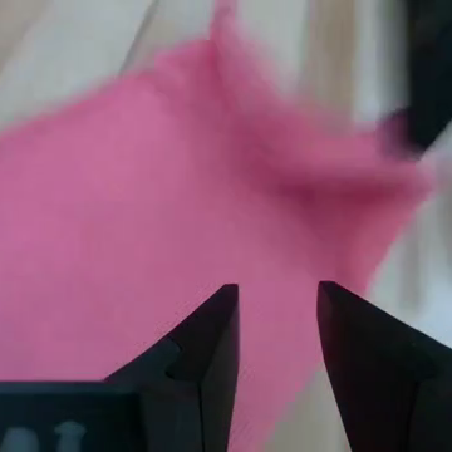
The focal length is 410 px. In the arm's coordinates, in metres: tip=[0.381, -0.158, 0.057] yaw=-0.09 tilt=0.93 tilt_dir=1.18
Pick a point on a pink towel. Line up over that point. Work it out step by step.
Pink towel: at (26, 259)
Going straight down, the gripper lands at: (208, 350)
Gap right in the picture ≈ -0.071 m
Gap up in the picture ≈ 0.027 m
Picture right, in the arm's axes = (cos(yaw), sin(yaw)) = (cos(-0.09), sin(-0.09)) = (0.996, -0.090)
Picture up, in the arm's axes = (-sin(yaw), cos(yaw)) = (0.090, 0.996)
Move = gap right * picture right + gap up * picture up = -0.071 * (0.996, -0.090) + 0.027 * (0.090, 0.996) = (-0.068, 0.033) m
Goal = tip + move = (0.381, -0.158) + (-0.068, 0.033) = (0.313, -0.125) m
Length of the move = sqrt((-0.068)^2 + 0.033^2) = 0.076 m
Lined up before the move (within 0.02 m)? 0.076 >= 0.02, so no
